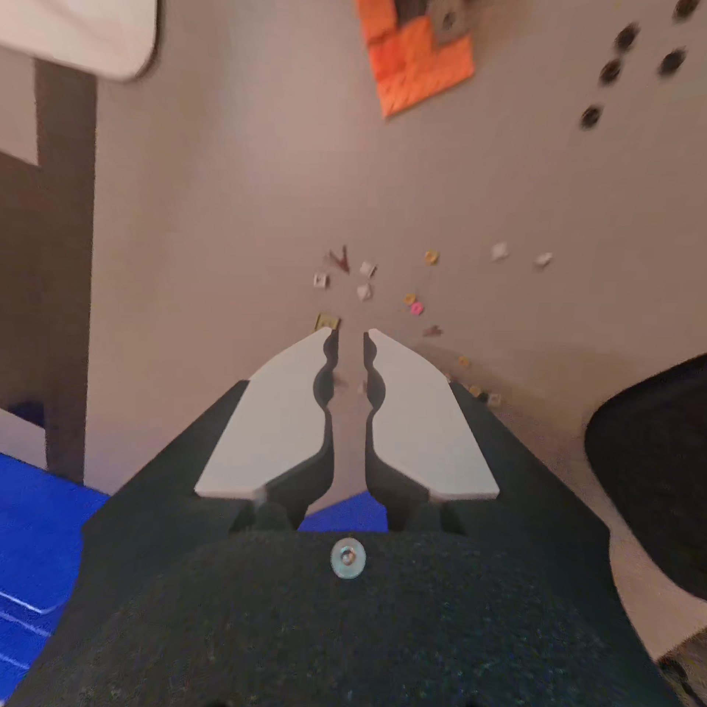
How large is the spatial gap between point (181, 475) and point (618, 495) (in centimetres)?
26.0

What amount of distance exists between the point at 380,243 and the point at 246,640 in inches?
7.44

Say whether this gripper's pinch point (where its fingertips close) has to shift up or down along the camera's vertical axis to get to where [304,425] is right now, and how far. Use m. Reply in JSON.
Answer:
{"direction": "down", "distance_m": 0.028}

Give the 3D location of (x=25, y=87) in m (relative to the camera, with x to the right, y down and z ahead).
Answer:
(-0.224, -0.182, 0.202)

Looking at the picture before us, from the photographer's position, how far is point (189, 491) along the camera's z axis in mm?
62

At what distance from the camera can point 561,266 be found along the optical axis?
175 millimetres

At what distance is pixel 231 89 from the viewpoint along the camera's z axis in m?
0.179

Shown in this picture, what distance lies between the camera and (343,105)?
17.1 centimetres

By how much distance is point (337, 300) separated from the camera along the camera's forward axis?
0.208 meters

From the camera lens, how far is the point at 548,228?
170 millimetres

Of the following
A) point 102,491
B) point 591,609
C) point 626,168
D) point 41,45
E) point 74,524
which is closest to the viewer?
point 591,609

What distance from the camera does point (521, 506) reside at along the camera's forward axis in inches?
2.41

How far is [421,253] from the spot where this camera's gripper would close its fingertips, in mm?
83

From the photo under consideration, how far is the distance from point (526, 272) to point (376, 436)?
15.9 cm

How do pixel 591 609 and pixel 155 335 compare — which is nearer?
pixel 591 609

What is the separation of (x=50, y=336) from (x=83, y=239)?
0.105m

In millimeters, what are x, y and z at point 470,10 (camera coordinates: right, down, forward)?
(58, -171, 148)

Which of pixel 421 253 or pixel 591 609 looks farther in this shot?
pixel 421 253

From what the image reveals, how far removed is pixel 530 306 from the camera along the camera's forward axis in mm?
185

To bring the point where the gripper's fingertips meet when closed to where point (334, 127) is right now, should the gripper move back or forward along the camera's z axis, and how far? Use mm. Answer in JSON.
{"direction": "forward", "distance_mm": 31}

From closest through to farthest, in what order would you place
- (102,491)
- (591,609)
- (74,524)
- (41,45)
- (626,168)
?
(591,609)
(626,168)
(41,45)
(74,524)
(102,491)

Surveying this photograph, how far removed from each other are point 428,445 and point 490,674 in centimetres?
4.0

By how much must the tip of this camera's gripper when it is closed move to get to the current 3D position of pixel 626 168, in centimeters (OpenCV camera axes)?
(14.4, -8.7, 1.1)

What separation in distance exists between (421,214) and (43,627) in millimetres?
600

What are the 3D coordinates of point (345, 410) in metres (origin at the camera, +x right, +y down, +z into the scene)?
(-0.006, 0.045, 0.235)

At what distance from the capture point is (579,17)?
0.462ft

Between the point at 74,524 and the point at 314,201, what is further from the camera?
the point at 74,524
